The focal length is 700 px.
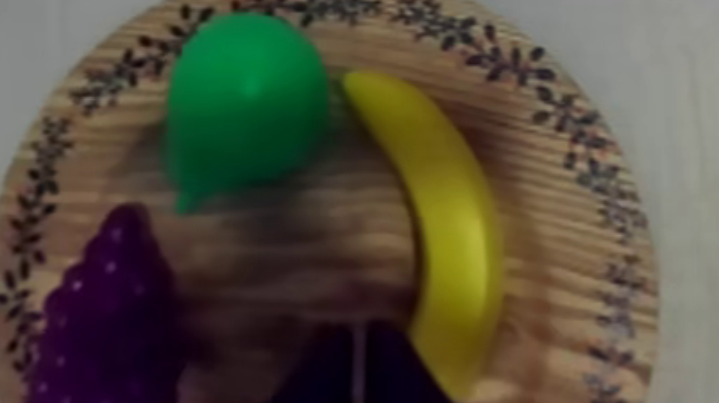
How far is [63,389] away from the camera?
248 mm

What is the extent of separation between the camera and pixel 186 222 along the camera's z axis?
11.71 inches

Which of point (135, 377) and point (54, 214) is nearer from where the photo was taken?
point (135, 377)

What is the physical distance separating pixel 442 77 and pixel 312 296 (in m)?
0.108

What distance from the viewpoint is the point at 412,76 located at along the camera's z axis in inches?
11.48

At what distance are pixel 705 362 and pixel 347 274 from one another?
16.9 cm

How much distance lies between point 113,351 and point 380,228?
12.1cm

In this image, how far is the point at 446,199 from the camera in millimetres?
259

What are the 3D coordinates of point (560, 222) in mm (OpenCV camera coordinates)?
(84, 9, 284)

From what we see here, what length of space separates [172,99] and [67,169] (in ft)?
0.262

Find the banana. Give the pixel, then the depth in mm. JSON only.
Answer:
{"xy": [453, 240], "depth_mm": 259}

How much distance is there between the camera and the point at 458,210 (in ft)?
0.849

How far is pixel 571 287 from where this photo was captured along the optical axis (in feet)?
0.924

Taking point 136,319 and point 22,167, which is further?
point 22,167

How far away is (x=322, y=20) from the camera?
294mm

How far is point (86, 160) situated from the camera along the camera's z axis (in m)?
0.297

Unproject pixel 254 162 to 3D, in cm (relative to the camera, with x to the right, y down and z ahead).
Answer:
(-3.9, -1.5, 26.0)
